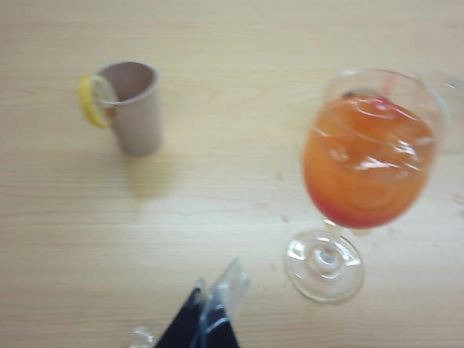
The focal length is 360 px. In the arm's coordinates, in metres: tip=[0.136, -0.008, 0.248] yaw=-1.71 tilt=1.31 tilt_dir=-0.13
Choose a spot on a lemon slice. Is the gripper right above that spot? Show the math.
Lemon slice: at (94, 101)
Where the gripper would land: below the picture
Offset right in the picture ≈ -0.139 m
Offset up in the picture ≈ 0.248 m
Picture right, in the arm's axes = (cos(yaw), sin(yaw)) = (cos(-1.71), sin(-1.71)) = (-0.139, -0.990)
Picture up, in the arm's axes = (-sin(yaw), cos(yaw)) = (0.990, -0.139)
Move = offset right · picture right + offset up · picture up = -0.139 · (-0.139, -0.990) + 0.248 · (0.990, -0.139) = (0.265, 0.103) m
New position = tip + move = (0.136, -0.008) + (0.265, 0.103) = (0.401, 0.095) m
Distance to move = √(0.265² + 0.103²) = 0.284 m
Lined up (within 0.02 m)? 0.284 ≥ 0.02, so no
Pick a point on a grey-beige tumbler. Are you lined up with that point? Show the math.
Grey-beige tumbler: at (132, 108)
Where the gripper would land: below the picture
Offset right in the picture ≈ -0.111 m
Offset up in the picture ≈ 0.263 m
Picture right, in the arm's axes = (cos(yaw), sin(yaw)) = (cos(-1.71), sin(-1.71)) = (-0.139, -0.990)
Picture up, in the arm's axes = (-sin(yaw), cos(yaw)) = (0.990, -0.139)
Move = offset right · picture right + offset up · picture up = -0.111 · (-0.139, -0.990) + 0.263 · (0.990, -0.139) = (0.276, 0.073) m
New position = tip + move = (0.136, -0.008) + (0.276, 0.073) = (0.412, 0.065) m
Distance to move = √(0.276² + 0.073²) = 0.285 m
Lined up (within 0.02 m)? 0.285 ≥ 0.02, so no
